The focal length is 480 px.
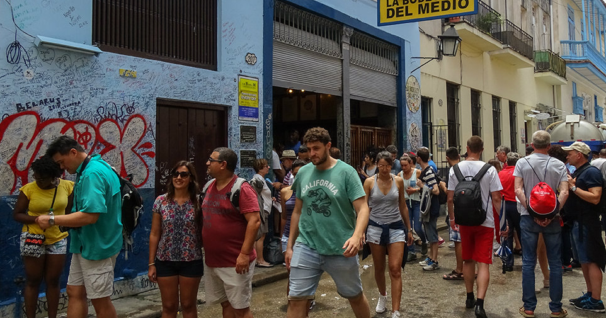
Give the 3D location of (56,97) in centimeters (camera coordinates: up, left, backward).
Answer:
(66, 263, -515)

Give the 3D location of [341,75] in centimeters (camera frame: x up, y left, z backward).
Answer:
(167, -77, -973)

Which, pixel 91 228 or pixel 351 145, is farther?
pixel 351 145

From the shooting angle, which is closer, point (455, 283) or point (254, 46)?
point (455, 283)

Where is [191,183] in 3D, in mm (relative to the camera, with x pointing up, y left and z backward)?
(-197, 889, -3861)

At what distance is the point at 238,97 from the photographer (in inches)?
285

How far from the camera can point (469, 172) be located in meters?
5.05

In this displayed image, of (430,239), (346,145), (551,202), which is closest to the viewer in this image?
(551,202)

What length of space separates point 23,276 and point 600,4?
2707 cm

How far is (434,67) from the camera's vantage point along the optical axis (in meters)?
12.5

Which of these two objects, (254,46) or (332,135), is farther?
(332,135)

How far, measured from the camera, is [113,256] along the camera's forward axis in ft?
12.7

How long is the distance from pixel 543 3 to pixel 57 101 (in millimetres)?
19695

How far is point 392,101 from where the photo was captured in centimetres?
1125

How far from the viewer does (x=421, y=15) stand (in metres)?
8.49

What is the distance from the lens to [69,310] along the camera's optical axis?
379 centimetres

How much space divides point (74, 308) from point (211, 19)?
4649 millimetres

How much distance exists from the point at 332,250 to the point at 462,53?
11.7 metres

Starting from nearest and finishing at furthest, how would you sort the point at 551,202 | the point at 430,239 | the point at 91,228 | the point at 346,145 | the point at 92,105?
the point at 91,228
the point at 551,202
the point at 92,105
the point at 430,239
the point at 346,145

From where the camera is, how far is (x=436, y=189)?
7.40 metres

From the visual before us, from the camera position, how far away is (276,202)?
7.41 metres

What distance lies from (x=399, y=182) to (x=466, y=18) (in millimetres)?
9454

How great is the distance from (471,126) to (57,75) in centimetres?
1183
